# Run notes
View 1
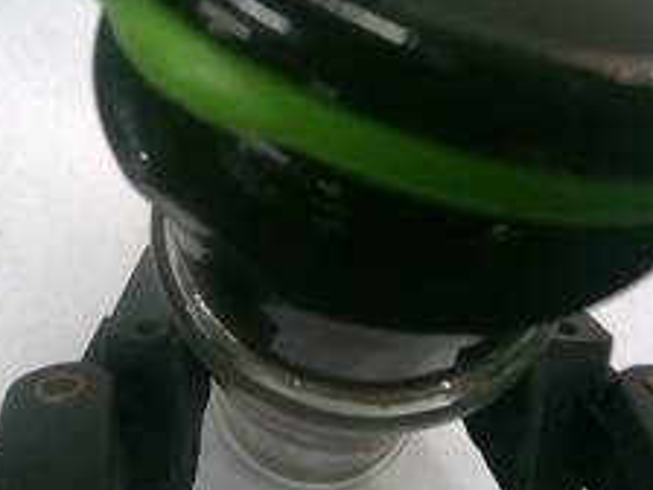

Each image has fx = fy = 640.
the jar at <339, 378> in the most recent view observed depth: 6.5 centimeters
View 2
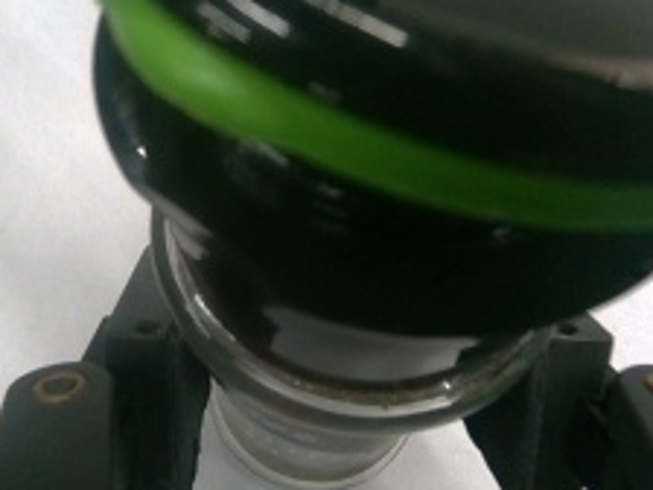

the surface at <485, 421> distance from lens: 8.7 centimeters
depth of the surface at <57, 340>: 13.3 centimeters
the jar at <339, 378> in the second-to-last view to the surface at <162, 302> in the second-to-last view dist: 2.6 centimeters
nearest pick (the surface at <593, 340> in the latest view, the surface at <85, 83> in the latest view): the surface at <593, 340> in the latest view
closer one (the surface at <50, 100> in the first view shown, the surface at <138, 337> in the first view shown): the surface at <138, 337> in the first view shown
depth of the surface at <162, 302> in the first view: 7.8 centimeters
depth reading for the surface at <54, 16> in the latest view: 17.3 centimeters
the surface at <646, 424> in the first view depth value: 6.6 centimeters
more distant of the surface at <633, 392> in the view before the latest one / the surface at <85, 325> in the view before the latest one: the surface at <85, 325> in the view before the latest one
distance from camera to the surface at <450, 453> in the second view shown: 13.1 centimeters
